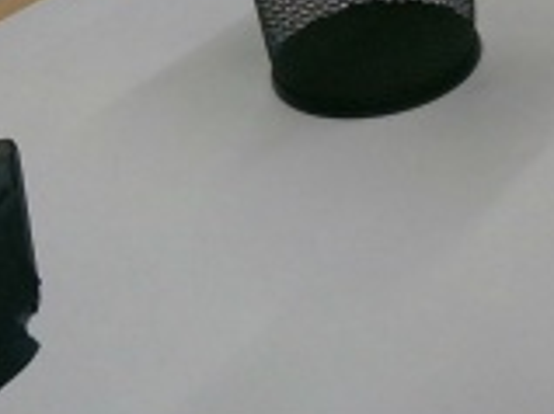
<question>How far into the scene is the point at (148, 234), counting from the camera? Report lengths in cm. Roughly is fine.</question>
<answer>The camera is 25 centimetres from the point at (148, 234).</answer>
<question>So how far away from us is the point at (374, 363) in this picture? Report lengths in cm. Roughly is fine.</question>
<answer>It's about 19 centimetres away.</answer>
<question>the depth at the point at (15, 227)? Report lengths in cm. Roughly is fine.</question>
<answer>Maybe 10 centimetres.</answer>
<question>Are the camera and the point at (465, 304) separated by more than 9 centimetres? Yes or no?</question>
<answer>Yes.</answer>
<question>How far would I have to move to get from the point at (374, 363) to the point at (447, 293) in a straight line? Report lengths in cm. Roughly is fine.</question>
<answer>Approximately 3 centimetres.</answer>
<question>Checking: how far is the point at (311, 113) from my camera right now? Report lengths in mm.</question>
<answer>Somewhere near 282 millimetres.</answer>
